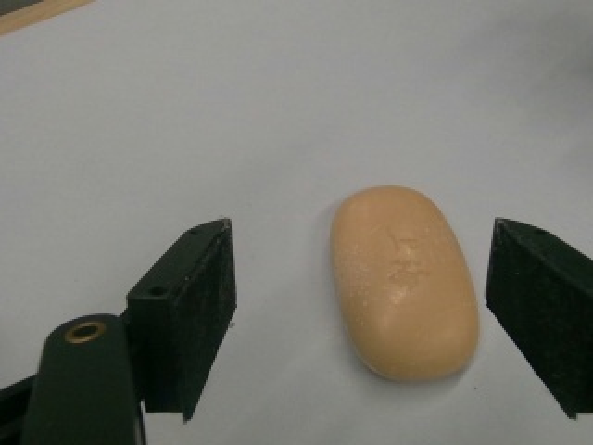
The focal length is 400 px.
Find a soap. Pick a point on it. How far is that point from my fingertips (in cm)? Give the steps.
Where the fingertips would meet: pixel (353, 249), depth ≈ 11.4 cm
Soap: pixel (403, 279), depth ≈ 16.5 cm
Forward = object depth - fingertip depth = 16.5 - 11.4 = 5.1 cm
Right of the fingertips ≈ 2.5 cm
Down from the fingertips ≈ 1.6 cm
Distance = √(forward² + right² + down²) = √(5.1² + 2.5² + 1.6²) = 5.9 cm
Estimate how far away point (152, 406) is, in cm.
6.8
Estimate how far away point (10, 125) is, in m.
0.251
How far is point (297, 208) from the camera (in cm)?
21.4
